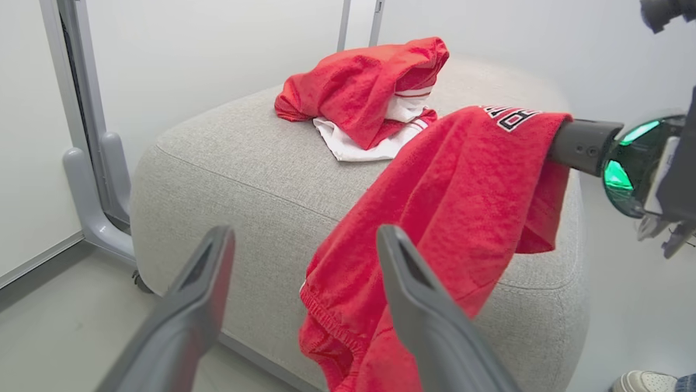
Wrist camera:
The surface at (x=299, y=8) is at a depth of 117 cm.
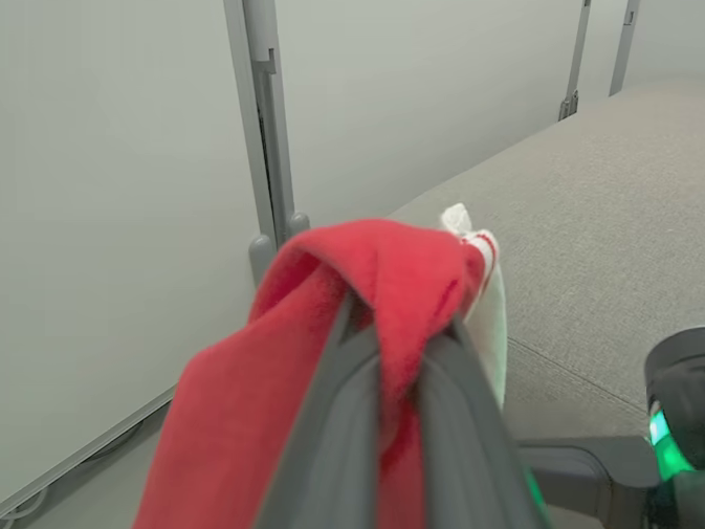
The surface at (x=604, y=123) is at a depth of 79 cm.
